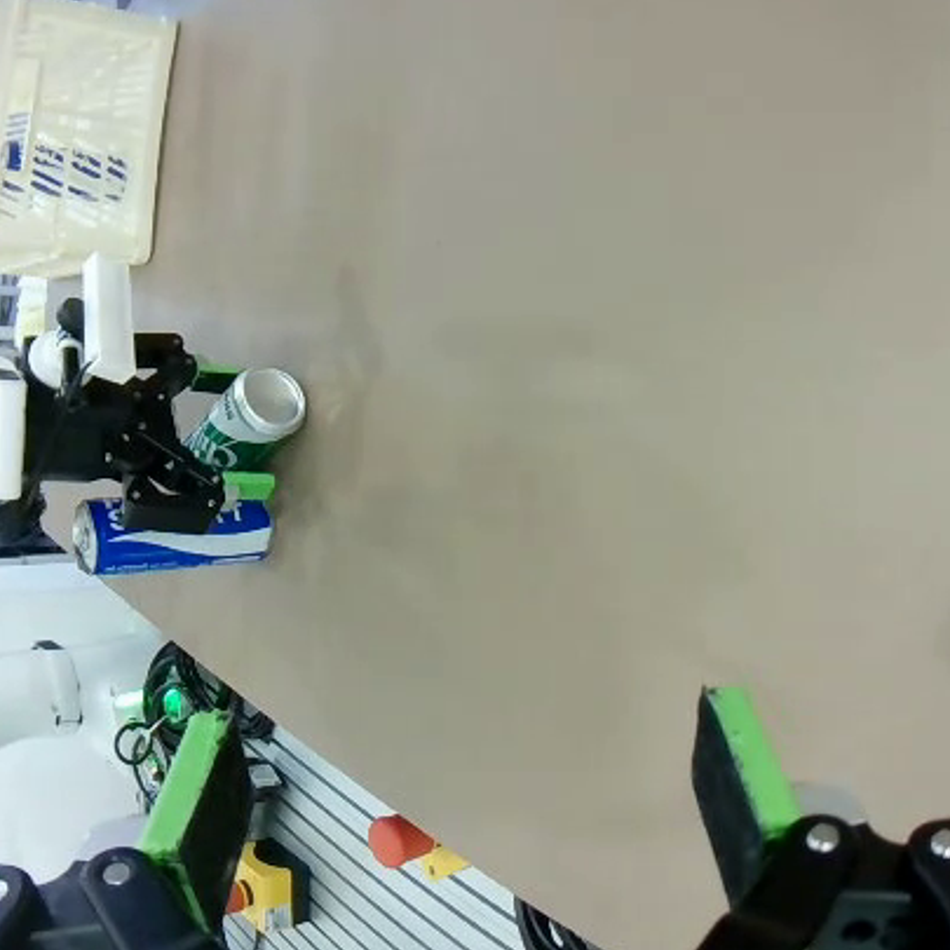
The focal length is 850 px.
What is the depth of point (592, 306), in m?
0.344
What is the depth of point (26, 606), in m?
1.665
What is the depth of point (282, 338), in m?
0.554
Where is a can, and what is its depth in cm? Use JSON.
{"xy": [106, 550], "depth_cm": 48.0}
